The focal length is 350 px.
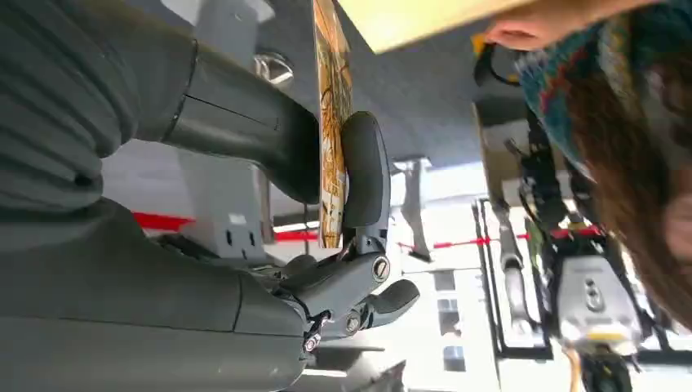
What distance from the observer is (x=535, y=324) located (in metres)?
1.604

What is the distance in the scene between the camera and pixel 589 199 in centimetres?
158.3

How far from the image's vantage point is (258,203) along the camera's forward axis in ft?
4.079
